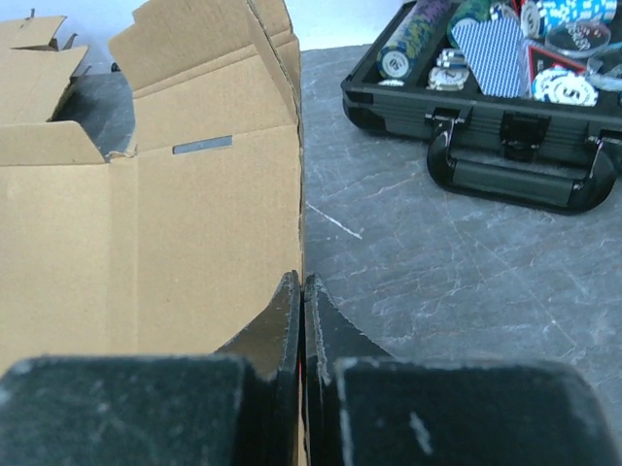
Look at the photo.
Depth to pixel column 280, row 170, please.
~17.1 centimetres
Need depth of pixel column 321, row 321 from the camera.
~9.7 centimetres
What's the camera's distance to the sheet near column 140, row 233?
~22.5 centimetres
If I'm looking through this camera, how far away is pixel column 432, row 309?
~29.8 centimetres
